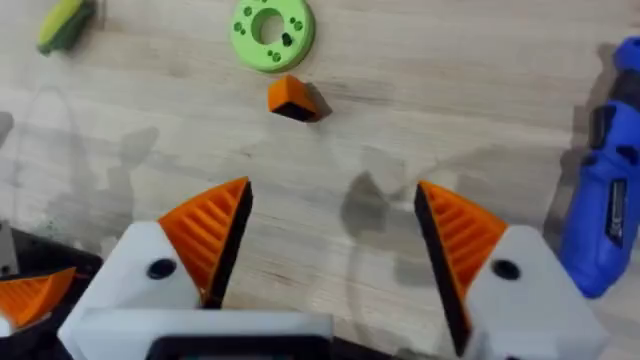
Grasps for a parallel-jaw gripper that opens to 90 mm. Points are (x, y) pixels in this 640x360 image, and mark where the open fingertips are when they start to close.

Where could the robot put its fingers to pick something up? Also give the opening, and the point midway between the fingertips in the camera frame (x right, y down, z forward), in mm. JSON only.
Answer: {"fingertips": [[274, 70], [304, 126]], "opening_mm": 59, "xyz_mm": [-32, -69, 330]}

